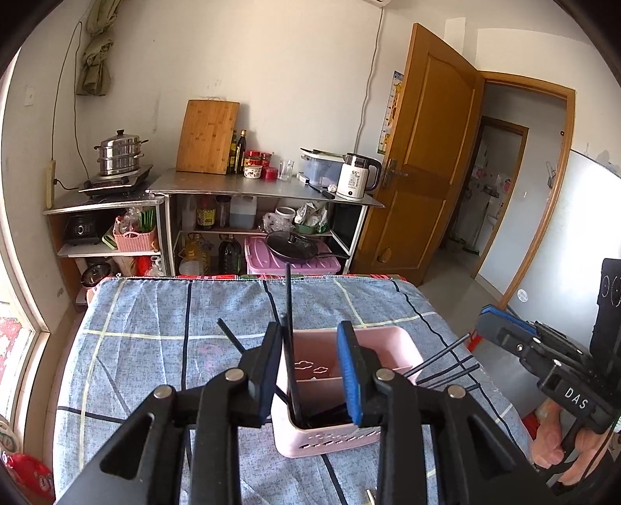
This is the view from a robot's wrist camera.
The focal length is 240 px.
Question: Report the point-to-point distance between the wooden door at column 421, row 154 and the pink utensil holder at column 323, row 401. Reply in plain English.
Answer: The distance is about 1.52 m.

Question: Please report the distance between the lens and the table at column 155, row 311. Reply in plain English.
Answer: 0.36 m.

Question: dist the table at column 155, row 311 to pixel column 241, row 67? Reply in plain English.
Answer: The distance is about 1.39 m.

